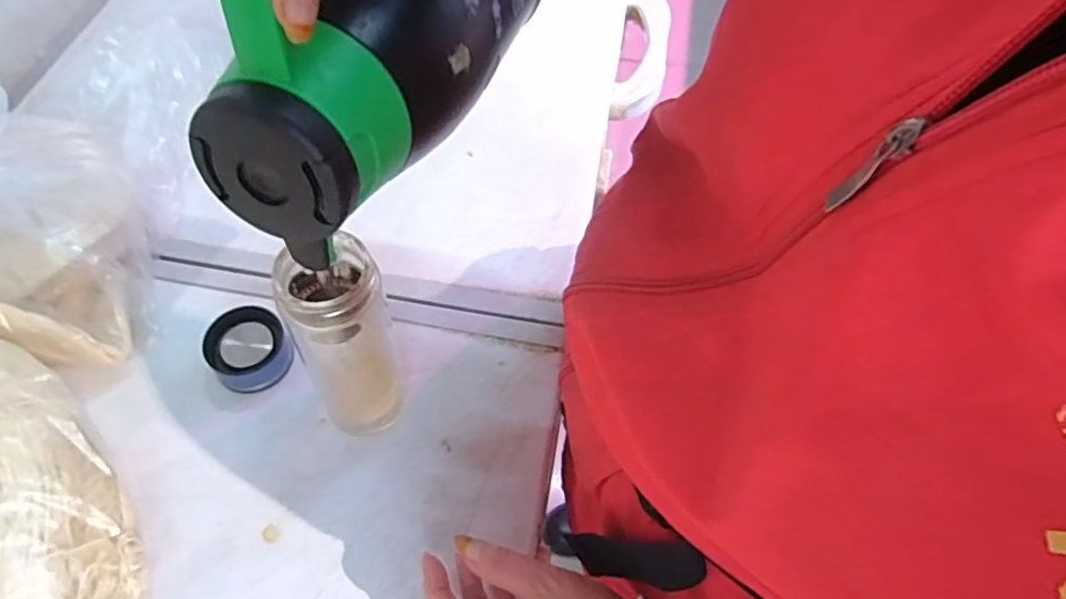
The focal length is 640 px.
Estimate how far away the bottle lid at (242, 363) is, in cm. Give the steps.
Endpoints: (201, 349), (293, 350)
Actual size ≈ 7.6 cm
Apparent size = √((293 − 201)² + (350 − 349)²) = 92 px
Distance from the camera = focal length × actual size ÷ apparent size = 640 × 7.6 ÷ 92 = 52.9 cm
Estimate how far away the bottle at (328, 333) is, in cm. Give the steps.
Endpoints: (332, 236), (392, 422)
Actual size ≈ 13.7 cm
Apparent size = √((392 − 332)² + (422 − 236)²) = 195 px
Distance from the camera = focal length × actual size ÷ apparent size = 640 × 13.7 ÷ 195 = 45.0 cm
